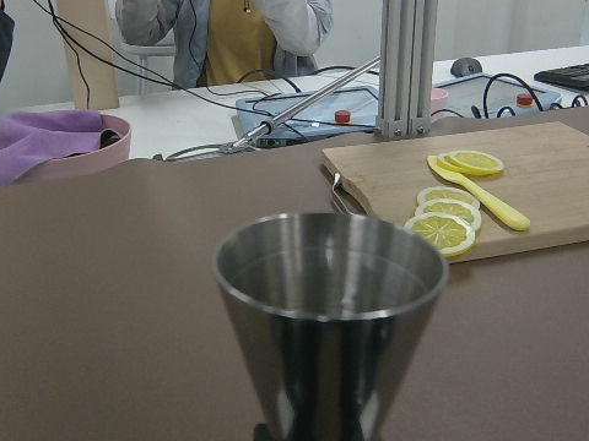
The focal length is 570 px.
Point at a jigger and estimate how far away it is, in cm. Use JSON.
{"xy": [330, 294], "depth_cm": 19.0}
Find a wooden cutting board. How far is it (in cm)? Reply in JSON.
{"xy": [582, 190], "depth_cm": 56.5}
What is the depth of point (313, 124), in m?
1.02
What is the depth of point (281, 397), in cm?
14.1
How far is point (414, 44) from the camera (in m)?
0.70
